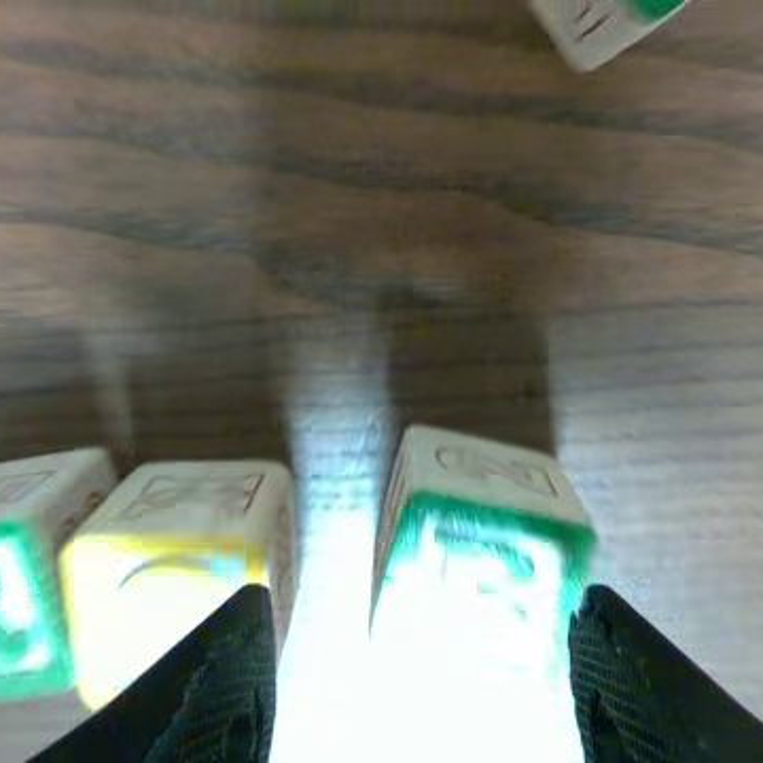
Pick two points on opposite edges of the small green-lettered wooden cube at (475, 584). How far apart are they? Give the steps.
Physical span ≈ 3.9 cm
Edge pixels: (458, 665), (506, 445)
Apparent span = √((506 − 458)² + (665 − 445)²) = 225 px
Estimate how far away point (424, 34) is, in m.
0.114
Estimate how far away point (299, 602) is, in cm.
14.0
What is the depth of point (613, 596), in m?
0.088
